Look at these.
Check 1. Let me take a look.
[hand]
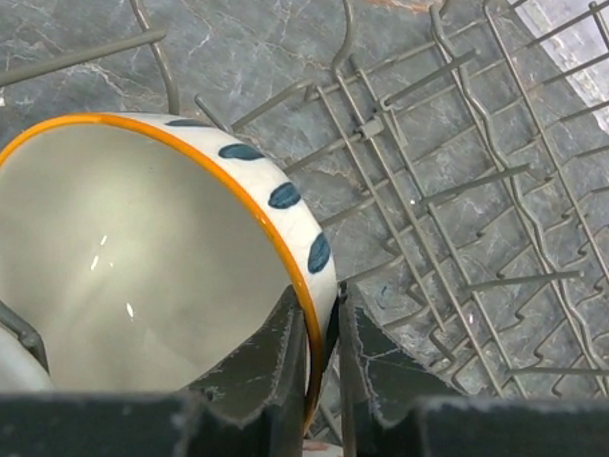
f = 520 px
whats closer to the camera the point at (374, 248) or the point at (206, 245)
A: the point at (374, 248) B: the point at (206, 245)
B
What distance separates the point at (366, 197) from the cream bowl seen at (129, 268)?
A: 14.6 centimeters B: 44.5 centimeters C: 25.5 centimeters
A
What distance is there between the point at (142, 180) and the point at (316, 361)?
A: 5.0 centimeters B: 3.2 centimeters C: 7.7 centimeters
C
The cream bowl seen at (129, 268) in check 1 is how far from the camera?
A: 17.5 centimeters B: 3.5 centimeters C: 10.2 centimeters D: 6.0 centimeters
A
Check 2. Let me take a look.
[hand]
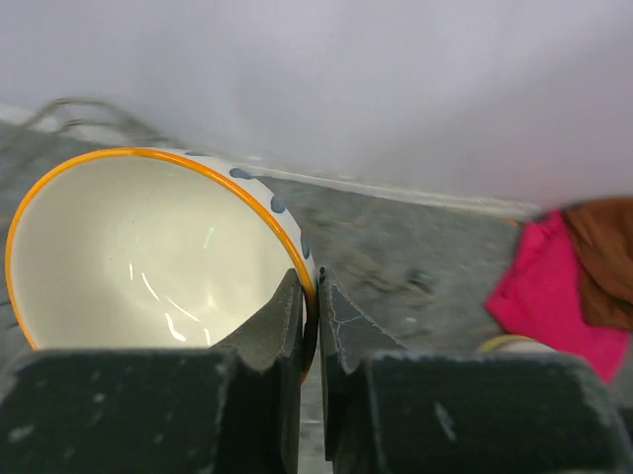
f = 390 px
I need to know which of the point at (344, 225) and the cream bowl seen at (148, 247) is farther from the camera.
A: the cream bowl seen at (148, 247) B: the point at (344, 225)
B
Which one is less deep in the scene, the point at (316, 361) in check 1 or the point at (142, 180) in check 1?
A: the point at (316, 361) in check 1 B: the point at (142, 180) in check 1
A
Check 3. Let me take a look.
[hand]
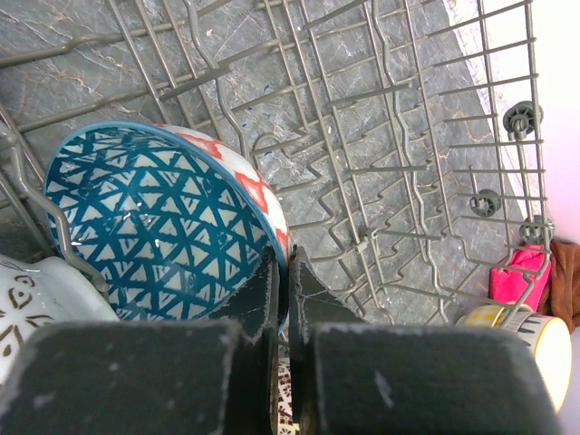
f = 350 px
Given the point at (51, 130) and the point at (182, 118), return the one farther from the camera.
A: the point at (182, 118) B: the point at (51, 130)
A
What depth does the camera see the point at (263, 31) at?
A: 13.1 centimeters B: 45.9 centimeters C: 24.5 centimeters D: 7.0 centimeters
C
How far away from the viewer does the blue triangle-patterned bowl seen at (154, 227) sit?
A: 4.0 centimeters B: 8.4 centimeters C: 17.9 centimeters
C
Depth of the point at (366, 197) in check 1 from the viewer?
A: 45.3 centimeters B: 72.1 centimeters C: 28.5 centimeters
C
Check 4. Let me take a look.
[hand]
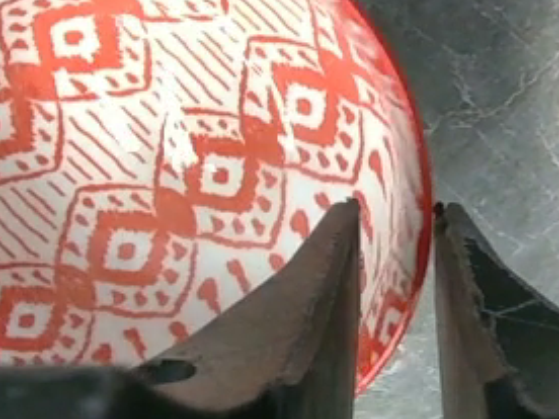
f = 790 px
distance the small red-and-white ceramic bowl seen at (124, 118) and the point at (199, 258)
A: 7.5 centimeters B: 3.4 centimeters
B
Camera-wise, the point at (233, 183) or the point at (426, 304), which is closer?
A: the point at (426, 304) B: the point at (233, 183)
B
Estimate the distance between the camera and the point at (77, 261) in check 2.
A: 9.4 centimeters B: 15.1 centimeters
B
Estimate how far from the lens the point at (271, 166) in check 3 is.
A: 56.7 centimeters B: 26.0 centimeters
B
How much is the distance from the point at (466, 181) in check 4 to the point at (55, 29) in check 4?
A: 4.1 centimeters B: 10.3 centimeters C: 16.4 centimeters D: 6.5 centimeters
B
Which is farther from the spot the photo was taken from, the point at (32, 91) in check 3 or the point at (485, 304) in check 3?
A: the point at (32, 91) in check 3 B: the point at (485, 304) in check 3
B
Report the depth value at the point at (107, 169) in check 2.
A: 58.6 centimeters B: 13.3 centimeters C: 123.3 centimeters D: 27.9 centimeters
B
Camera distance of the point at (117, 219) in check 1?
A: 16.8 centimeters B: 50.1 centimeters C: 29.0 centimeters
A
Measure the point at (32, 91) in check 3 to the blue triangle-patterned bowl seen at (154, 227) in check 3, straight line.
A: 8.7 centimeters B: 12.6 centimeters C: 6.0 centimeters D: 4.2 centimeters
A
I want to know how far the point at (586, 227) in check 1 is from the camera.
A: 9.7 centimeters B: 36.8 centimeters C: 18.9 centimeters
B
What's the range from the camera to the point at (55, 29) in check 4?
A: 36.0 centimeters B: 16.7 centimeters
B
